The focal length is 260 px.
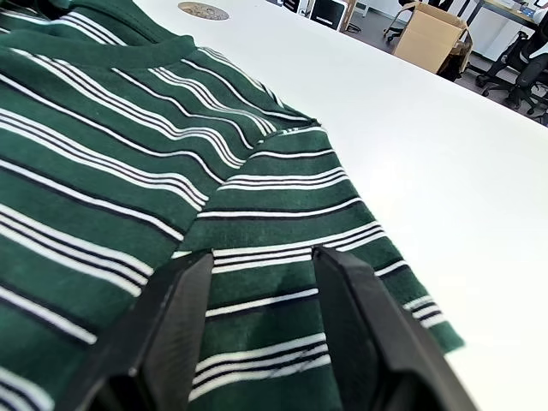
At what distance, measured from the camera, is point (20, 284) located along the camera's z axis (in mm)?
89

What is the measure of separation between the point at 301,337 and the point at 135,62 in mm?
201

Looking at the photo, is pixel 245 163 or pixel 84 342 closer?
pixel 84 342

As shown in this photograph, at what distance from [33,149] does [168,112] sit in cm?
7.3

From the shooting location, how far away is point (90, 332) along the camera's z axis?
0.087m

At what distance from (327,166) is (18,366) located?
0.165m

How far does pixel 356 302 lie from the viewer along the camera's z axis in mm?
64

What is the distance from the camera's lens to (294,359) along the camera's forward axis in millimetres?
94

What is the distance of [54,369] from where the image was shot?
0.265ft

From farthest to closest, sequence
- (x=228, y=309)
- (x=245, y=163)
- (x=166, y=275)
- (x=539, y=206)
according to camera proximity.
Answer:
(x=539, y=206) → (x=245, y=163) → (x=228, y=309) → (x=166, y=275)

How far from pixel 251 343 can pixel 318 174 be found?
105 mm

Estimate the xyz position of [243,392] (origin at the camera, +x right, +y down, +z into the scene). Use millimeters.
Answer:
(-9, 56, 86)

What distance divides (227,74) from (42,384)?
212 mm

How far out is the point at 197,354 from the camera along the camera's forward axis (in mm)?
78

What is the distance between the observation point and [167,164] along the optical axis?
0.133 m

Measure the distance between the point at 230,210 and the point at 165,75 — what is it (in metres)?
0.128

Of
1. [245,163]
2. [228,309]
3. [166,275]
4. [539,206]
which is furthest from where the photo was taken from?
[539,206]

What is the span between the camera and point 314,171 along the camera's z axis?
160 mm

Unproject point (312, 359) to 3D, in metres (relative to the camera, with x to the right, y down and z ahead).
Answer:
(0.014, 0.050, 0.094)

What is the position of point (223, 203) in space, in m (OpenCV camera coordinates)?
(-0.024, -0.009, 0.126)

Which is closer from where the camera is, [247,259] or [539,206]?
[247,259]

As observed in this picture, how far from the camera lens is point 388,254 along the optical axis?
0.433ft

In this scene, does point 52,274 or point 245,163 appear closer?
point 52,274
